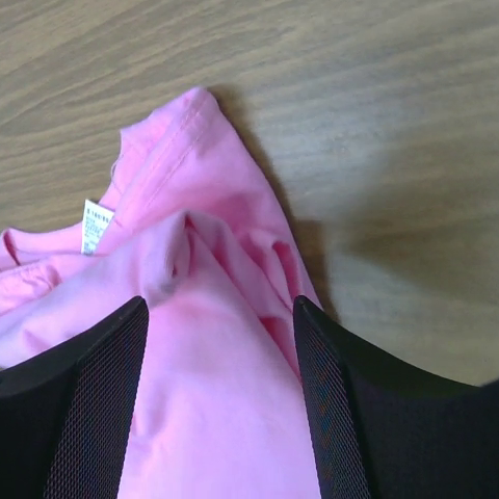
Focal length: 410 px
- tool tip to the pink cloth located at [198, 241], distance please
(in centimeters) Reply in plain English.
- Roughly 2.9 cm.
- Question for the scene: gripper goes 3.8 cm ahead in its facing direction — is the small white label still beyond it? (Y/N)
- Y
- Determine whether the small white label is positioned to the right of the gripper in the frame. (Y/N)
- N
